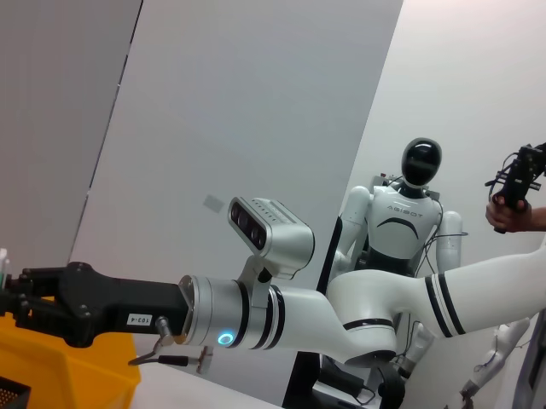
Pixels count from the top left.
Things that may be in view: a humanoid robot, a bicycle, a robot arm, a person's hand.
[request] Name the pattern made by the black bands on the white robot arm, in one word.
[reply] Stripes
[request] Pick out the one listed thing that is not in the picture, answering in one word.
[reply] Bicycle
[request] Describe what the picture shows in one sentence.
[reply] A white robot arm with black bands and a mounted camera stretches across the view, with a black-faced humanoid robot behind it, a yellow container at the lower left and a hand holding a black device at the right.
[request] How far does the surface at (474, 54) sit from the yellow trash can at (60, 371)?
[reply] 256 cm
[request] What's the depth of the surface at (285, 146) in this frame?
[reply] 84 cm
